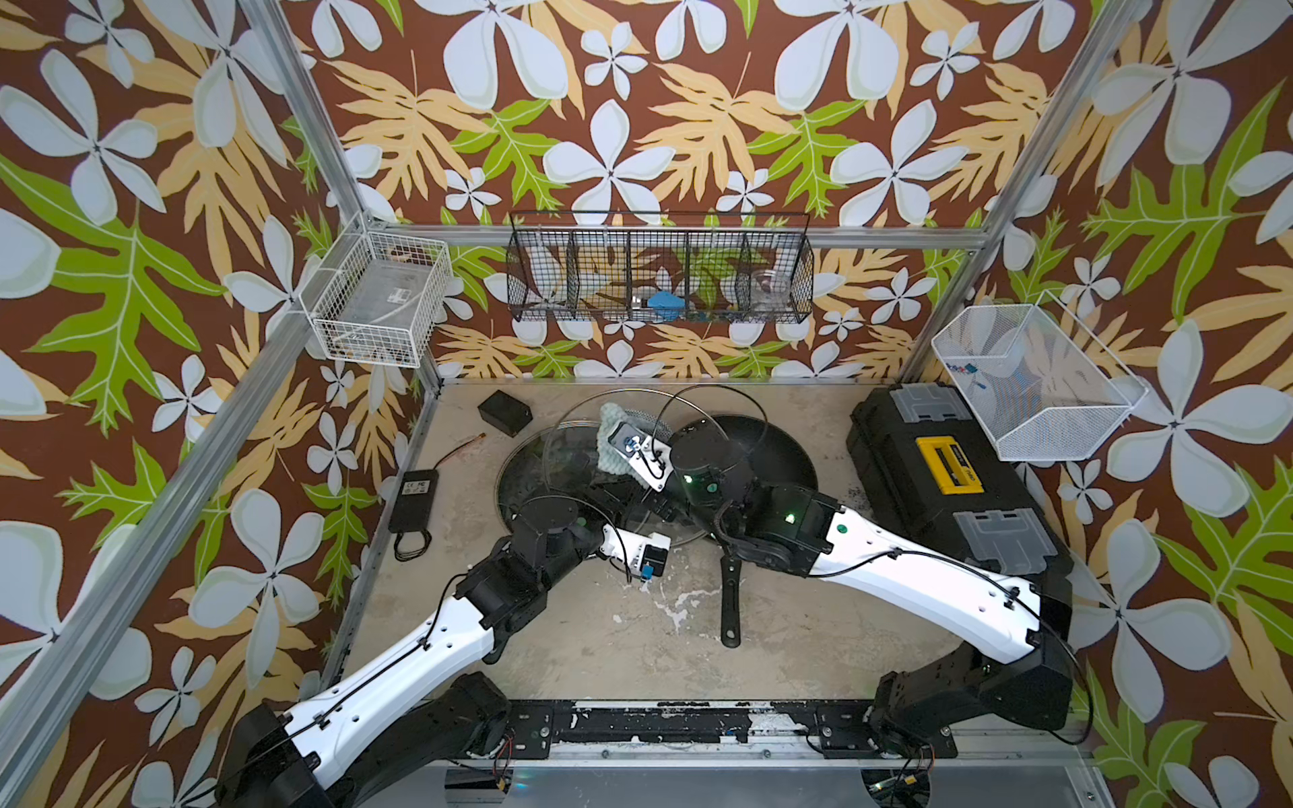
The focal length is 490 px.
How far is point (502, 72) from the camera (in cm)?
75.6
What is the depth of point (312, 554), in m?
0.81
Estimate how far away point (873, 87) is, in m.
0.78
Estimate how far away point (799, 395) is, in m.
1.20
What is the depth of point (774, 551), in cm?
46.8
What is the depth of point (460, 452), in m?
1.10
